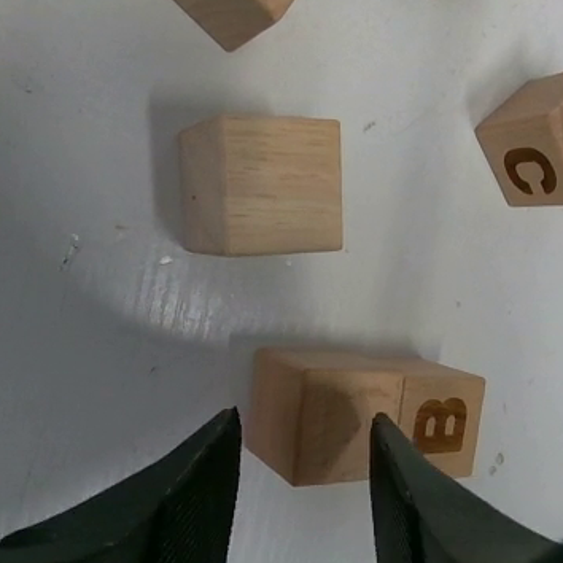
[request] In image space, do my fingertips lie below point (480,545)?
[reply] No
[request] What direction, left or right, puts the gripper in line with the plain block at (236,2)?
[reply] Left
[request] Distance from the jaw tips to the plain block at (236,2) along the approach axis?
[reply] Approximately 59 mm
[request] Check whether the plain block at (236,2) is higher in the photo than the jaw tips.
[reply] Yes
